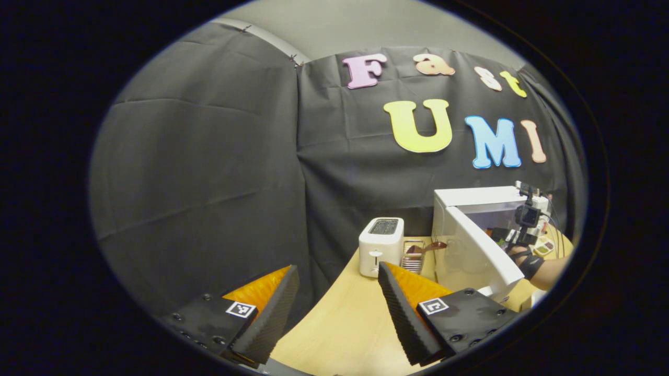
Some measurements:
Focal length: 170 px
which is nearer, the white microwave seen at [473, 209] or the surface at [316, 210]
Answer in JSON.

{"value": "white microwave seen at [473, 209]"}

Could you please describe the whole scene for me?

A fisheye view shows a light wooden table with white kitchen appliances on it, in front of a black cloth backdrop decorated with colourful letters. Two gripper jaws with orange and black parts reach in from the bottom. On the right, a person's arm and some dark equipment are partly visible.

Which is farther from the spot the photo was taken from, the white toaster seen at [381, 245] or the surface at [342, 238]? Answer in JSON.

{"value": "surface at [342, 238]"}

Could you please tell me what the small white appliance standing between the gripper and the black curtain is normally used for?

Toasting bread

how about the surface at [436, 248], is it farther than 61cm from the camera
Answer in JSON.

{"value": false}

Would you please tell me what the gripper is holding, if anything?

Nothing; its jaws are open and empty

